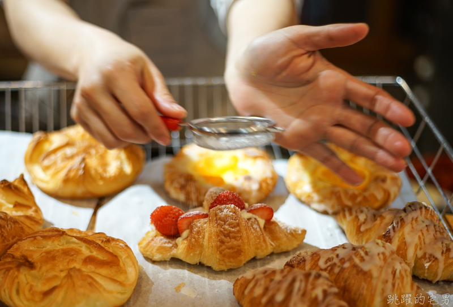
**Quick one: depth of the baked croissant at (223, 240)?
[a] 90 centimetres
[b] 25 centimetres
[c] 171 centimetres
[d] 47 centimetres**
d

**how long is the baked croissant at (223, 240)
[a] 47 centimetres
[b] 27 centimetres
[c] 16 centimetres
[d] 81 centimetres**
c

